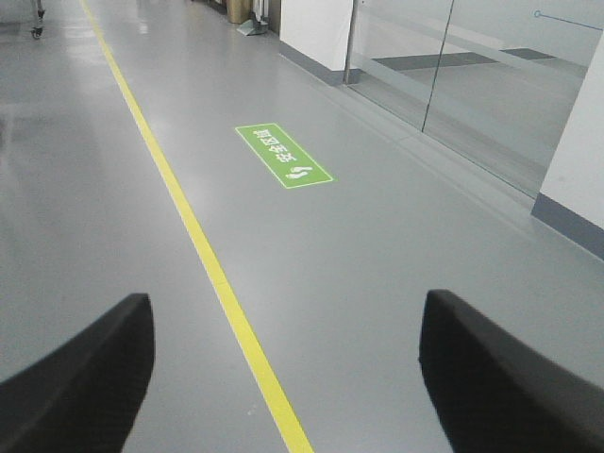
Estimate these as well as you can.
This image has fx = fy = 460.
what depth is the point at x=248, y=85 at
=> 3.45m
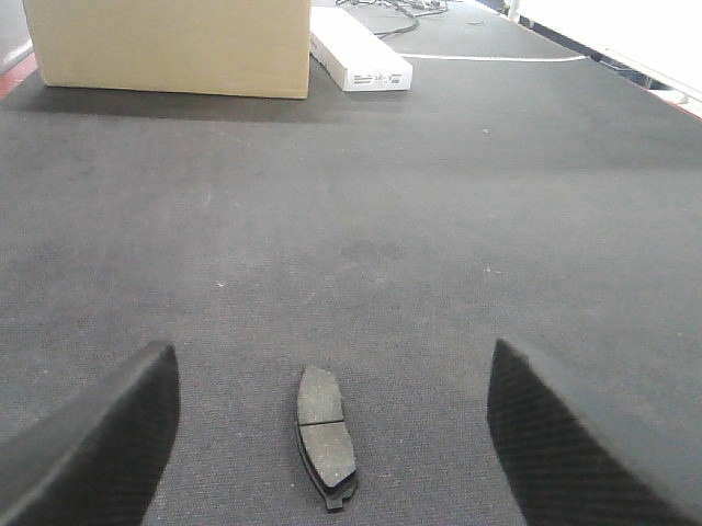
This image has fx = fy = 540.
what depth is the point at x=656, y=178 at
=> 0.80m
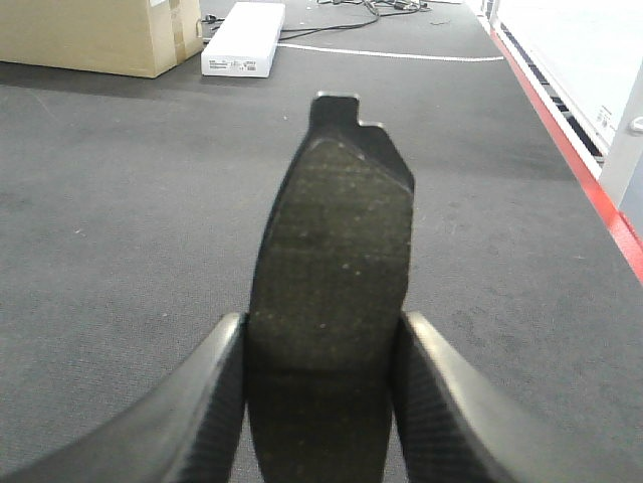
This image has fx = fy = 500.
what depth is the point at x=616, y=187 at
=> 0.70m
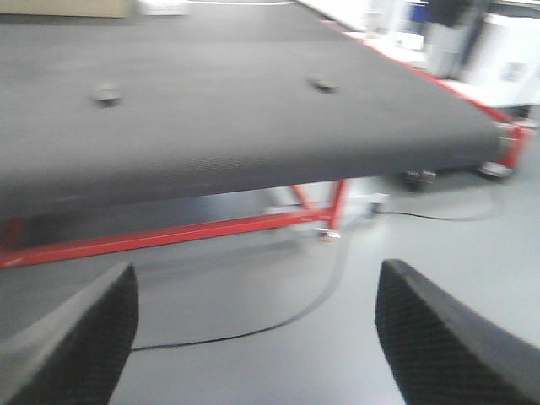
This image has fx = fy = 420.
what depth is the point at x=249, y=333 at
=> 1.33m
